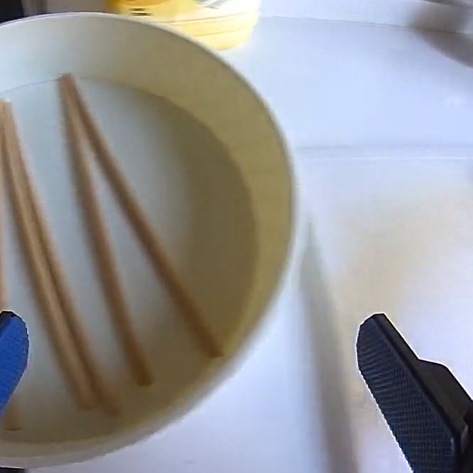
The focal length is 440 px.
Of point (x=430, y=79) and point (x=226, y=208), point (x=430, y=79) is lower.
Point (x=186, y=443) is 0.000 metres above the counter.
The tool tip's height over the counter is 0.126 metres.
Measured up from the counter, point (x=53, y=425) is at 0.025 metres.
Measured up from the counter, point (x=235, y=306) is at 0.023 metres.
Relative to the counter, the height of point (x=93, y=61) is 0.043 metres.
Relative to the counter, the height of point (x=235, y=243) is 0.023 metres.
